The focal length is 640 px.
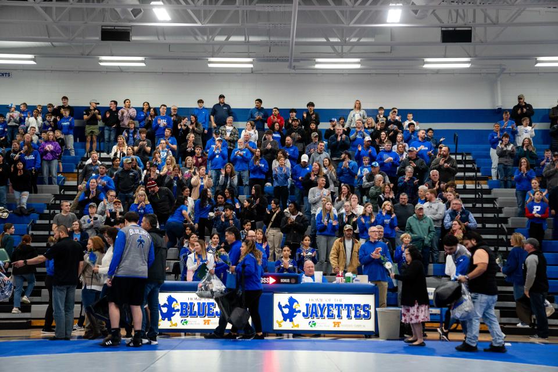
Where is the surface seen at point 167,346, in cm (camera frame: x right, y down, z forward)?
(-169, 243, 973)

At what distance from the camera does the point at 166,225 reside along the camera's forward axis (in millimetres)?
15453

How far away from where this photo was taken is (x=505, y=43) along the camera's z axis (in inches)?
821

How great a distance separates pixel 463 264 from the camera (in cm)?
992

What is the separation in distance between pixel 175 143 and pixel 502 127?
10689 mm

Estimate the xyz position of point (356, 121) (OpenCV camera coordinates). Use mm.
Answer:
(2416, -2018, 20062)

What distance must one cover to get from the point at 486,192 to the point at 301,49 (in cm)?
969

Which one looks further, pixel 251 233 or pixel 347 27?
pixel 347 27

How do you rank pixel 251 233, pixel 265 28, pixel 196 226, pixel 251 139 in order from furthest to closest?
pixel 265 28 → pixel 251 139 → pixel 196 226 → pixel 251 233

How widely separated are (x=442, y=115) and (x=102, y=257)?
17575 millimetres

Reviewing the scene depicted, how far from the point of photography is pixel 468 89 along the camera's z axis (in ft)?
83.7

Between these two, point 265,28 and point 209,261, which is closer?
point 209,261

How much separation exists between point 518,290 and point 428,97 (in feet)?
44.0

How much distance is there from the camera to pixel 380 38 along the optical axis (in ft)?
80.3

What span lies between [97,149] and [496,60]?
1504 centimetres

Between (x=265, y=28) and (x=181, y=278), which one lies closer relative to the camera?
(x=181, y=278)

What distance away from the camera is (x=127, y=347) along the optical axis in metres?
9.46

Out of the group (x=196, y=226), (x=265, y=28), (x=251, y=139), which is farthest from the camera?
(x=265, y=28)

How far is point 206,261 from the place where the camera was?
13.1m

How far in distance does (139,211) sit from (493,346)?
28.7ft

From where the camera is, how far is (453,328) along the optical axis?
13203 millimetres

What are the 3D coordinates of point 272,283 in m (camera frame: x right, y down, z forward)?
(-0.12, 1.78, 11.77)

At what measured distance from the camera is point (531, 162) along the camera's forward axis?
62.3 ft
